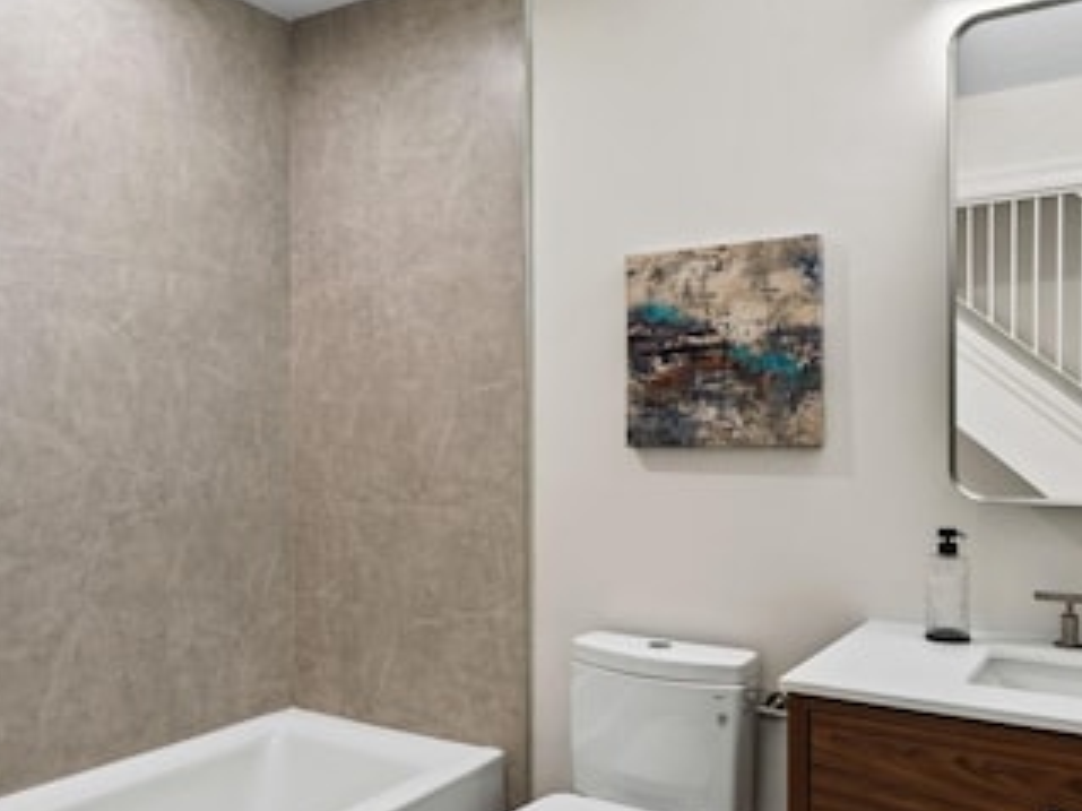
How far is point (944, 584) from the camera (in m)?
1.936
